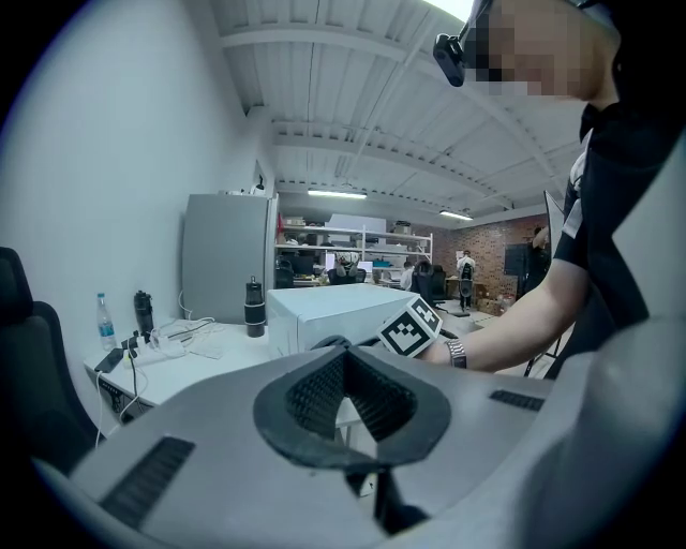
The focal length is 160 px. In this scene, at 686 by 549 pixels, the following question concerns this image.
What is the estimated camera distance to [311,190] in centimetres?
290.4

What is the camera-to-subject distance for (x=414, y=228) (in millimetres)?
4699

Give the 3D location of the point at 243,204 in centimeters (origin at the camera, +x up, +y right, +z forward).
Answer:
(38.3, -58.0, 81.6)

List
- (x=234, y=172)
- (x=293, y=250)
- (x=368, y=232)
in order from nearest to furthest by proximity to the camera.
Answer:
(x=234, y=172)
(x=368, y=232)
(x=293, y=250)

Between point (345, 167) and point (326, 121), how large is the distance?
1157 mm

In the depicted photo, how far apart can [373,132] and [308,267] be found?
8.480 ft

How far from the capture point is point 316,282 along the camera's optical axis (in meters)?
2.949

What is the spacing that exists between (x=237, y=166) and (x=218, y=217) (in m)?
0.939

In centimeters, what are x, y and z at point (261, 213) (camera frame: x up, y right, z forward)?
(32.8, -48.2, 85.6)

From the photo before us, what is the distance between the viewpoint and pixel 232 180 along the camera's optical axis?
4.158ft

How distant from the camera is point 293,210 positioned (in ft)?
13.184

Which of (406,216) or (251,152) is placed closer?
(251,152)

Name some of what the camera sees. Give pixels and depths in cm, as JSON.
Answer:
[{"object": "microwave", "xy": [333, 309], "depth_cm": 36.1}]

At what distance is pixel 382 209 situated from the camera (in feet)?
13.596

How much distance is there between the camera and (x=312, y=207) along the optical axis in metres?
3.838

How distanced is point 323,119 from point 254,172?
1.148 m

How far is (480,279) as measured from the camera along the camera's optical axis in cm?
401.1

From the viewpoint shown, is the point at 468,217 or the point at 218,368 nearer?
the point at 218,368
